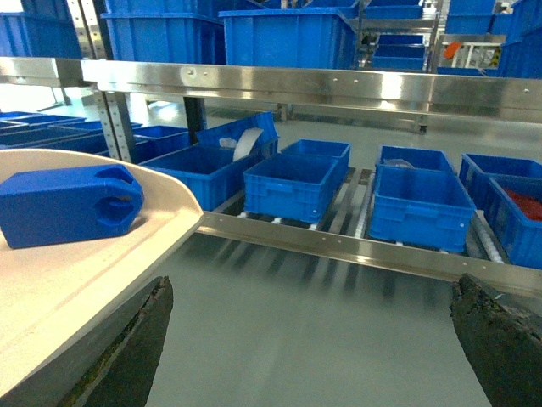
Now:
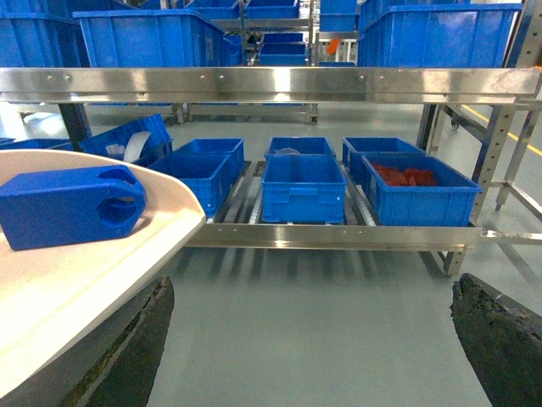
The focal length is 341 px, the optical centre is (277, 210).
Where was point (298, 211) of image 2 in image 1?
[412, 232]
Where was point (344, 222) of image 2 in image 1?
[465, 252]
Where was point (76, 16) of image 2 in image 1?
[222, 15]
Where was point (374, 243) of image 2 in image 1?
[500, 283]
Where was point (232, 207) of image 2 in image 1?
[337, 217]
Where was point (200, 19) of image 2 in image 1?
[340, 19]
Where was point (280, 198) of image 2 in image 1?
[394, 215]
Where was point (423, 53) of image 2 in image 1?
out of view
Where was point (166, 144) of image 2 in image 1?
[273, 142]
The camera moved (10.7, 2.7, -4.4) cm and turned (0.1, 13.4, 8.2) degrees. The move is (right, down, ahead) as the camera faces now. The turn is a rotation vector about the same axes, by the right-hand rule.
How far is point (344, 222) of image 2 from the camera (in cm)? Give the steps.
Match in image 1: (465, 252)
Lens distortion: small
With the camera's turn undone = (465, 252) rotated by (-0.1, -13.4, -8.2) degrees = (375, 229)
Parallax in x = 375 - 344 = 31 px
Pixels from centre = 375 - 277 = 98 px
Depth = (focal length * move right - pixels from centre * move ahead) / parallax = (341 * 10.7 - 98 * (-4.4)) / 31 = (3648.7 - (-431.2)) / 31 = 4079.9 / 31 = 131.6 cm
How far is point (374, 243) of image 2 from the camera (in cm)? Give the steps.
Match in image 1: (500, 283)
Lens distortion: small
With the camera's turn undone = (500, 283) rotated by (-0.1, -13.4, -8.2) degrees = (407, 252)
Parallax in x = 407 - 374 = 33 px
Pixels from centre = 407 - 277 = 130 px
Depth = (focal length * move right - pixels from centre * move ahead) / parallax = (341 * 10.7 - 130 * (-4.4)) / 33 = (3648.7 - (-572)) / 33 = 4220.7 / 33 = 127.9 cm
